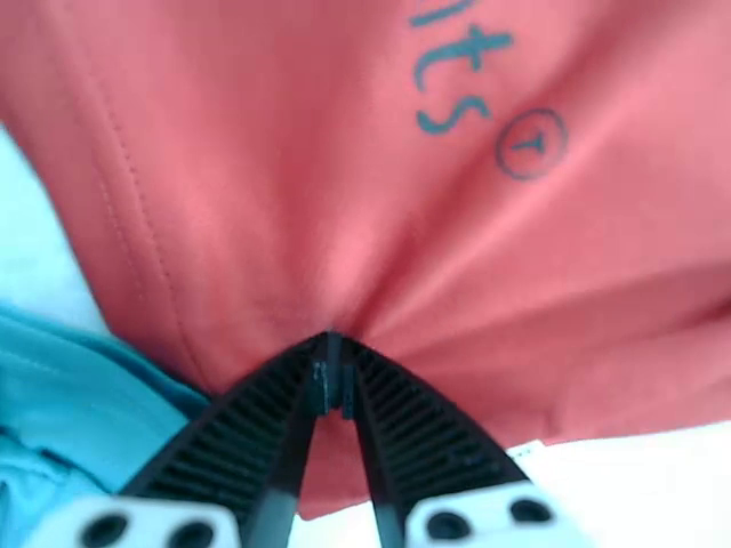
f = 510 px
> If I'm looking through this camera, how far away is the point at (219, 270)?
11.6 centimetres
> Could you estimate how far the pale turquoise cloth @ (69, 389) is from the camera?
12.1 centimetres
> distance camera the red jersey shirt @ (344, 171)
11.1 centimetres
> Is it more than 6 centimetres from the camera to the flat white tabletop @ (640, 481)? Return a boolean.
true
